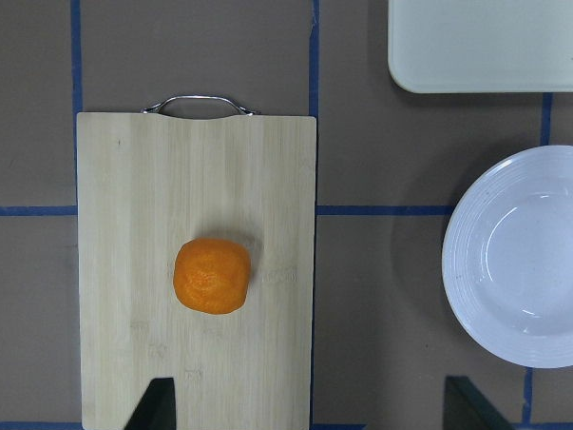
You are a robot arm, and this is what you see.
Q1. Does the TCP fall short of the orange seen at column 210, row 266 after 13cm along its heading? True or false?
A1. True

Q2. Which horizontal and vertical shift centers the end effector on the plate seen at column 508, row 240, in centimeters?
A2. Just 23.2cm to the right and 1.3cm up.

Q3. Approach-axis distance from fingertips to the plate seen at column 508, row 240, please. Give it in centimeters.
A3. Approx. 30.3cm.

